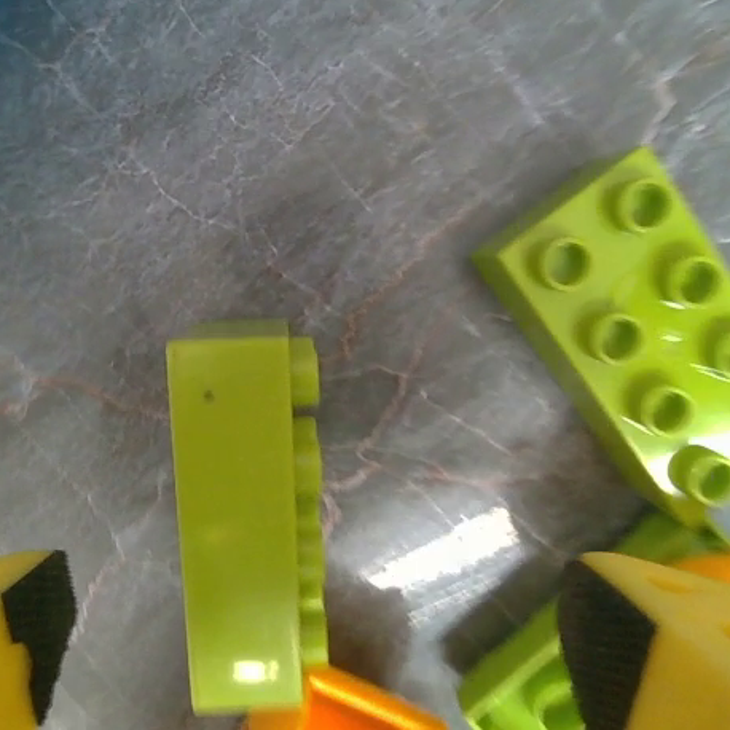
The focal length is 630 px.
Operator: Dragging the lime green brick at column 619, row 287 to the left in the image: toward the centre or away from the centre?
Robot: toward the centre
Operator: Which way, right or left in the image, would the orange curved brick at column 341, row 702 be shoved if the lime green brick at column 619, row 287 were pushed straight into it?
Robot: left
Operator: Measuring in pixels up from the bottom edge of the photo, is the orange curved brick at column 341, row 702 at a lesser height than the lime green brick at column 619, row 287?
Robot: yes
